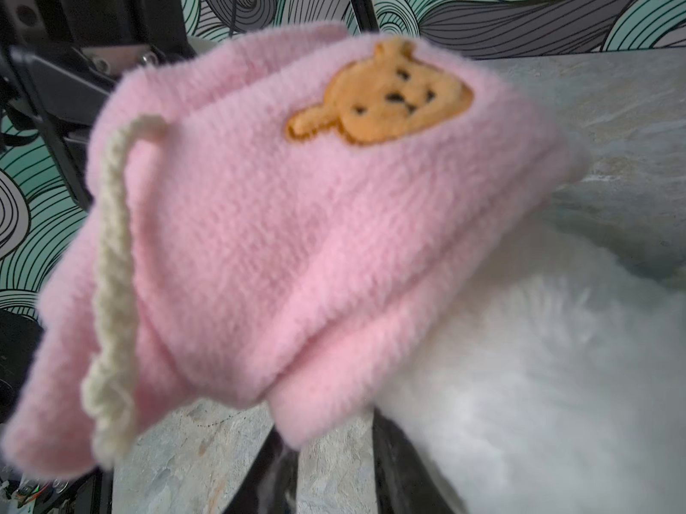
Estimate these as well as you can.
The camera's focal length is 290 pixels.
Question: What's the z-distance of point (129, 179) from the camera? Tell me briefly.
Answer: Point (129, 179) has a depth from the camera of 5.7 cm.

Question: Using depth, how far is point (189, 91) from the pink shirt located at (267, 223)? Tell me briefly.
Answer: Taking depth into account, point (189, 91) and the pink shirt located at (267, 223) are 3.9 cm apart.

Question: Could you estimate how far the white bear located at (535, 378) is from the camera? Tell me briefly.
Answer: Looking through the camera, the white bear located at (535, 378) is about 6.3 cm away.

Question: How far do you reckon point (129, 179) is from the white bear located at (535, 378)? Tell me briefly.
Answer: The 3D distance between point (129, 179) and the white bear located at (535, 378) comes to 9.2 cm.

